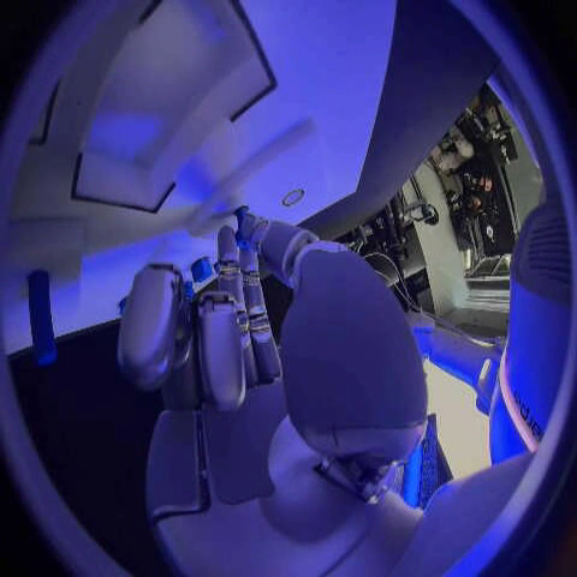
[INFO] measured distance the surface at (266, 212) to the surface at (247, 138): 3 inches
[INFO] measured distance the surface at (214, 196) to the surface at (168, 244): 2 inches
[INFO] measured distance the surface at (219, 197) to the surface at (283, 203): 3 inches
